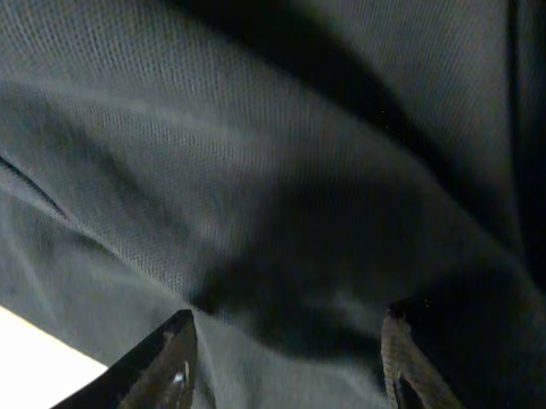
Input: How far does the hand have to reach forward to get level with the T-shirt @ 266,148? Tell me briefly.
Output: Depth-wise, along the approach, the T-shirt @ 266,148 lies in front of the fingers by 0.9 cm.
